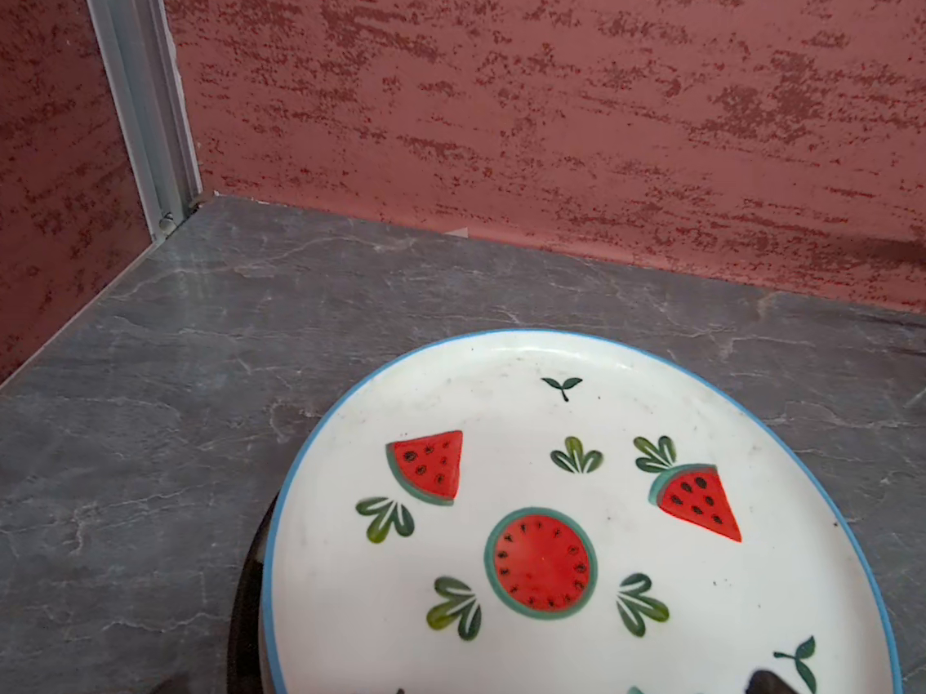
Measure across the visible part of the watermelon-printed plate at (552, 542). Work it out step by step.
Actual size ≈ 20.0 cm
Edge pixels: (263, 604), (883, 609)
Size in the image = sqrt((883 - 263)^2 + (609 - 604)^2) = 620 px
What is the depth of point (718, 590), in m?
0.195
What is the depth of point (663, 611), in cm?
18.9
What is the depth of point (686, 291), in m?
0.402
